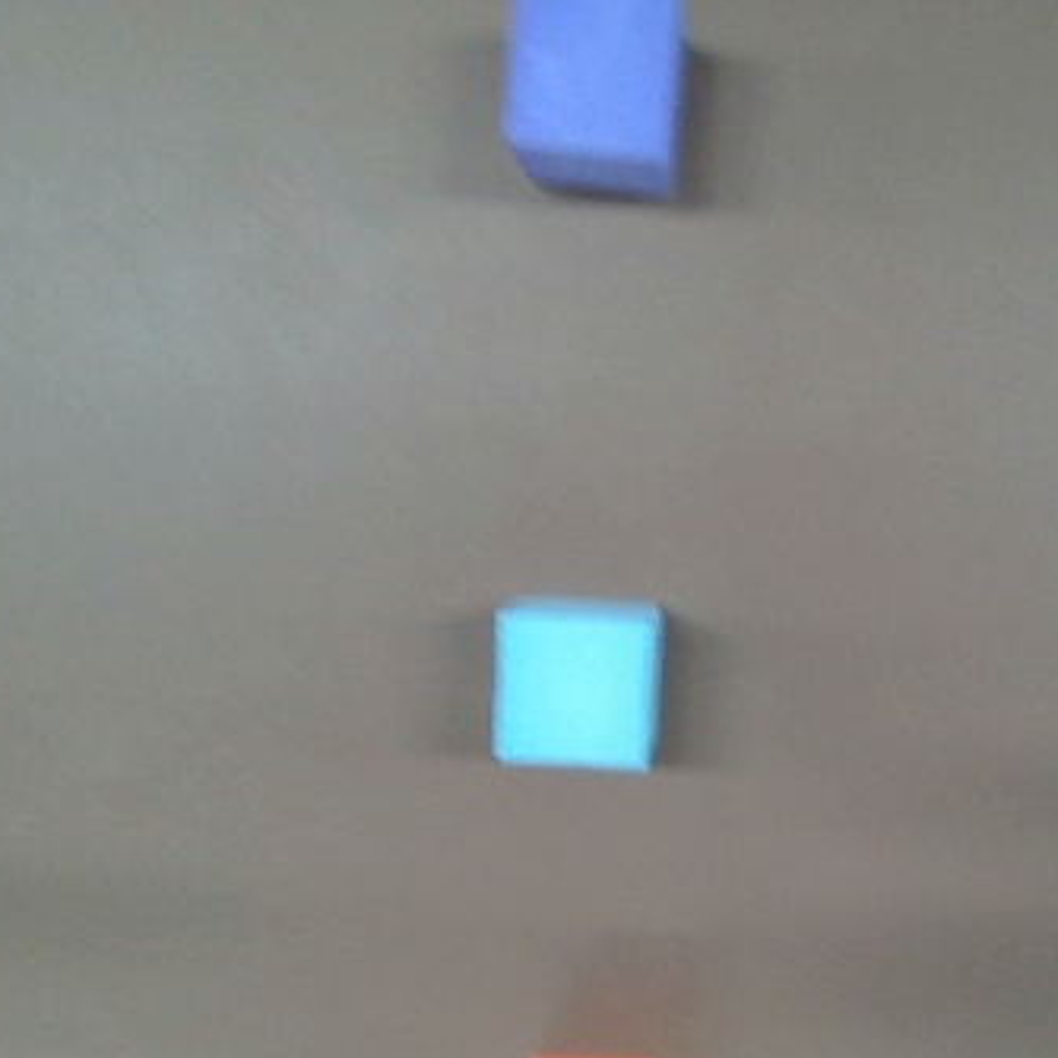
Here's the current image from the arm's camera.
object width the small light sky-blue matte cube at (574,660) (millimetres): 63
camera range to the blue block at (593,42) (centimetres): 44.3
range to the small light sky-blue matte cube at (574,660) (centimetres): 48.0
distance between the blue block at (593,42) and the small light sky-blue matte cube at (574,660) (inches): 8.9
